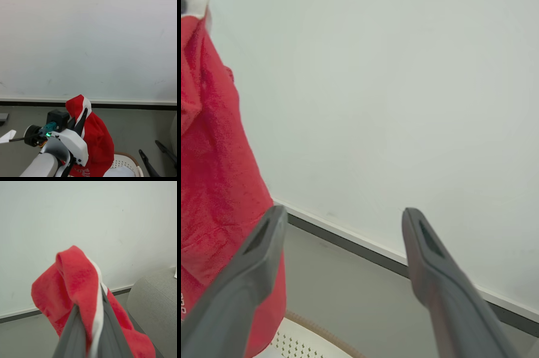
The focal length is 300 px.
**What's the depth of the point at column 269, row 104 in this frame (meters)? Use a full sentence.**
By my estimate, the point at column 269, row 104 is 0.877 meters from the camera.

**Which is nearer to the camera, would you say: the basket located at column 315, row 356 or the point at column 527, row 233? Use a full sentence.**
Of the point at column 527, row 233 and the basket located at column 315, row 356, the one nearer the lens is the basket located at column 315, row 356.

**Camera-to-point at column 362, row 215 range (meters)? Use a full sentence.**
The depth at the point at column 362, row 215 is 0.841 meters.

**Which is the more distant of the point at column 341, row 0 and the point at column 241, row 66? Use a full sentence.**
Between the point at column 341, row 0 and the point at column 241, row 66, the greater distance from the camera belongs to the point at column 241, row 66.

**Estimate the distance between the camera and the point at column 452, row 243. I need it in meters. Use a full sentence.**
The camera is separated from the point at column 452, row 243 by 0.728 meters.

**So how far away from us is the point at column 225, row 122 in this picture (meters)? Use a full sentence.**
The depth of the point at column 225, row 122 is 0.167 meters.

**Can you measure the basket located at column 315, row 356 to the point at column 341, row 0 (meters)? Use a full sentence.**
The 3D distance between the basket located at column 315, row 356 and the point at column 341, row 0 comes to 0.727 meters.

